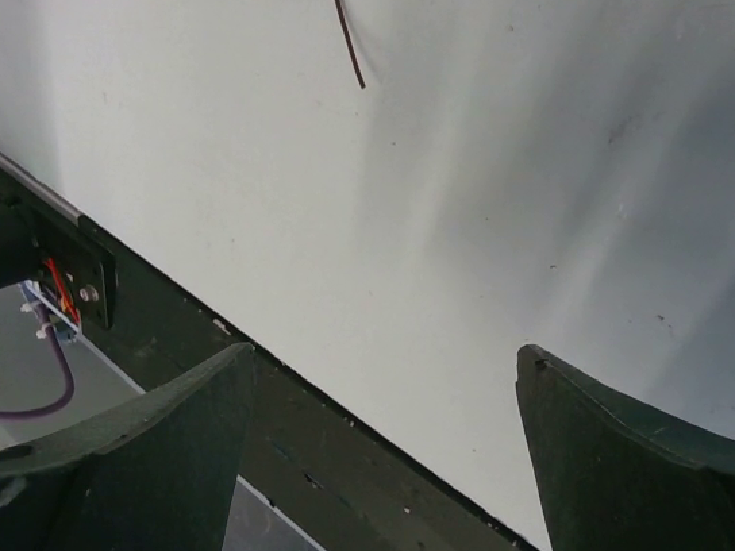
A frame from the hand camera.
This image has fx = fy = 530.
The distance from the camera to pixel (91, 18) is 30 cm.
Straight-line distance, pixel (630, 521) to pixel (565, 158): 13 cm.
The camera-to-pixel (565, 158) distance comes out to 17 cm.
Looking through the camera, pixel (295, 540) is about 37 cm away.
